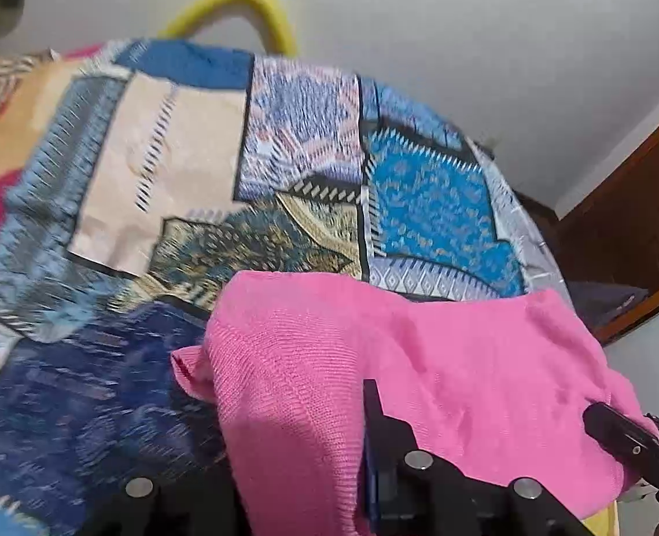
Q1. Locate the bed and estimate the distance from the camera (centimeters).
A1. (102, 172), 32.2 cm

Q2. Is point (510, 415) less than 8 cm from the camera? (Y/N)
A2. N

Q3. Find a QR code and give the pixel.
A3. I don't see any QR code in this image.

